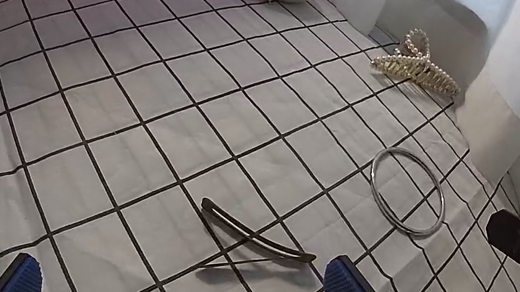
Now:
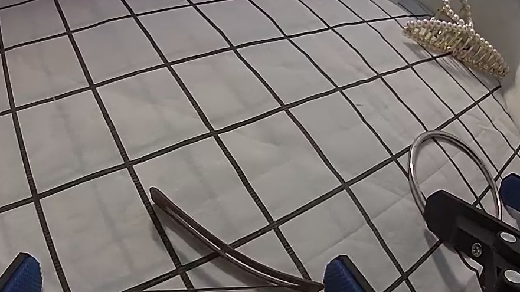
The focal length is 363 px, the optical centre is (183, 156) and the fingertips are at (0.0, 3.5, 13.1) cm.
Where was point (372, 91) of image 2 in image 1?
[344, 118]
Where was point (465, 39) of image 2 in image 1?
[422, 67]
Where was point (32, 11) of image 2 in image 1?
[76, 53]
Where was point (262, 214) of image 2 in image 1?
[271, 213]
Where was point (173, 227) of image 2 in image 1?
[217, 223]
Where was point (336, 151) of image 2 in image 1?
[318, 167]
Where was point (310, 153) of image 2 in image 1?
[300, 169]
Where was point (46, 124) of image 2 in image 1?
[114, 153]
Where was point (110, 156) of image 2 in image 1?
[166, 177]
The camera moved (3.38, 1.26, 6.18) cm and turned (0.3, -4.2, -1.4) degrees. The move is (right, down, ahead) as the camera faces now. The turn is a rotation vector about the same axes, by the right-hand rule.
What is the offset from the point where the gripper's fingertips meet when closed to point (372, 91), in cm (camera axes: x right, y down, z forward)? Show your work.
Match in image 1: (344, 118)
Lens distortion: too large to triangulate
Estimated depth: about 18.0 cm
Right of the camera: about 10.5 cm
Down from the camera: about -3.6 cm
From the fingertips = (right, down, depth) - fingertips = (10.5, -3.6, 18.0) - (0.0, 3.5, 13.1) = (10.5, -7.1, 4.9) cm
Between the fingers? no
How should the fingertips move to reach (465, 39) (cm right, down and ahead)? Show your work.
Match in image 1: (422, 67)
Lens distortion: too large to triangulate
Estimated depth: about 20.0 cm
Right of the camera: about 21.2 cm
Down from the camera: about -8.8 cm
From the fingertips = (right, down, depth) - fingertips = (21.2, -8.8, 20.0) - (0.0, 3.5, 13.1) = (21.2, -12.3, 6.9) cm
Between the fingers? no
